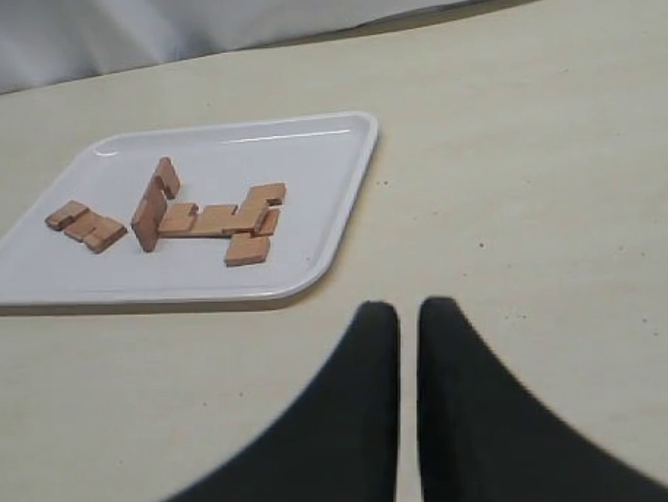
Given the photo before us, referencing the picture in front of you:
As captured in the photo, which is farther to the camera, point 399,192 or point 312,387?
point 399,192

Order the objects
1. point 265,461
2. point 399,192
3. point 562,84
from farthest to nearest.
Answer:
1. point 562,84
2. point 399,192
3. point 265,461

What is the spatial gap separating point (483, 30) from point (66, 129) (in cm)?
39.1

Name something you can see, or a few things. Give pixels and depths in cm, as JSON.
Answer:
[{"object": "tray", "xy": [317, 154], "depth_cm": 52.9}]

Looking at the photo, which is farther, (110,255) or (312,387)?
(110,255)

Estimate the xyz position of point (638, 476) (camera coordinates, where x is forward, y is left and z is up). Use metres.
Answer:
(0.066, -0.028, -0.020)

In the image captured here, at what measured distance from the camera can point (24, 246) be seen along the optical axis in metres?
0.536

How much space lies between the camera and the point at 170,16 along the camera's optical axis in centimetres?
70.8

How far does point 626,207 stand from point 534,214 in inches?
2.01

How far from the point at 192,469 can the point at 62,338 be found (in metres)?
0.144

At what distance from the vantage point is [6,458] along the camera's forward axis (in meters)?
0.384

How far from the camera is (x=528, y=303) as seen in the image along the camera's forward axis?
1.198 feet

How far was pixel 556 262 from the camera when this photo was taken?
38.1cm

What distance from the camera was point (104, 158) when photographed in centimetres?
61.5

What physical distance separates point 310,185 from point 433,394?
413 millimetres

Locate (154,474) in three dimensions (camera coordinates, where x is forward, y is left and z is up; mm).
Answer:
(352, 82, -102)

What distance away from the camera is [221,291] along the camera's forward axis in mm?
432

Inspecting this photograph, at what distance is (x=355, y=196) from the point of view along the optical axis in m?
0.465
